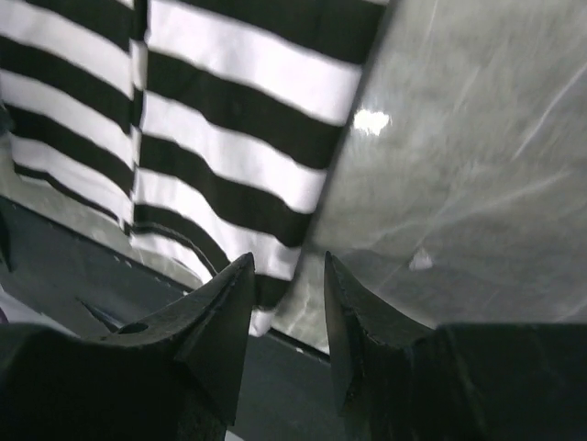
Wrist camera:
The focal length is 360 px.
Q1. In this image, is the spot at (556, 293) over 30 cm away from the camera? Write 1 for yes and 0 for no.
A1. 0

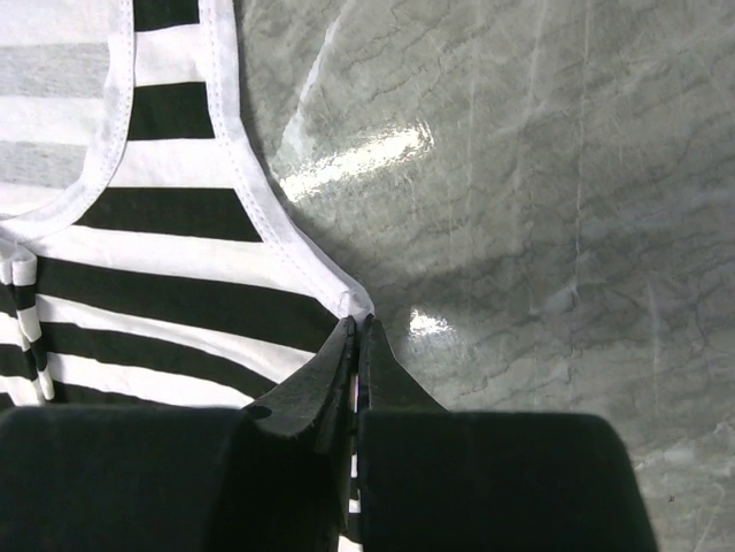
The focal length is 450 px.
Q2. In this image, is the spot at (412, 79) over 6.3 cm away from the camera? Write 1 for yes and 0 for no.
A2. 1

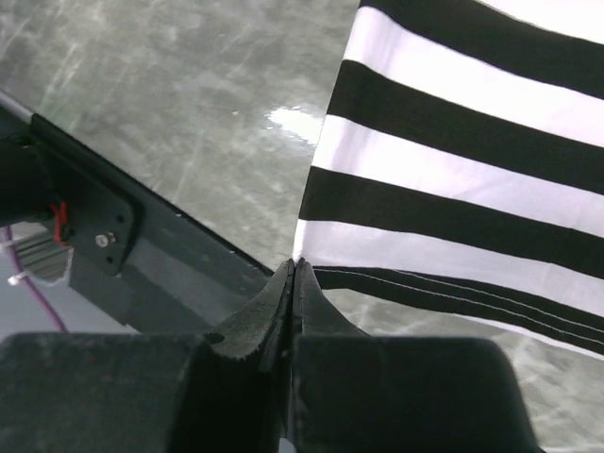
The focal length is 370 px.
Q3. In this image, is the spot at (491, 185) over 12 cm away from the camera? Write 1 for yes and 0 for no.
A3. 1

